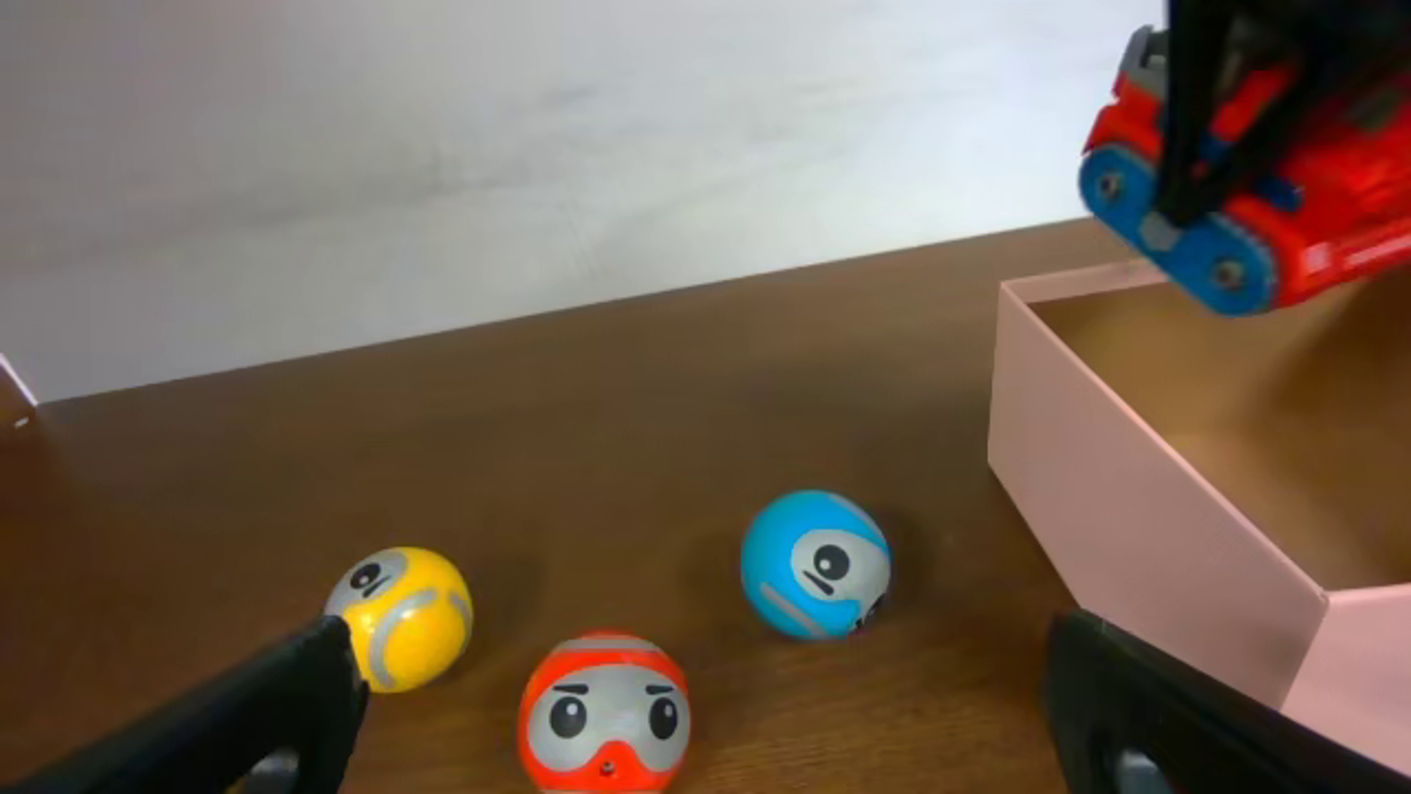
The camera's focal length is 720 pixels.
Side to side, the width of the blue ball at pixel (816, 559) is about 5.6cm.
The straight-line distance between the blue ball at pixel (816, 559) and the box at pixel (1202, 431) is 23.7cm.
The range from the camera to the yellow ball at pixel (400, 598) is 27.6cm.
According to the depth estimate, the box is 36.1cm from the camera.
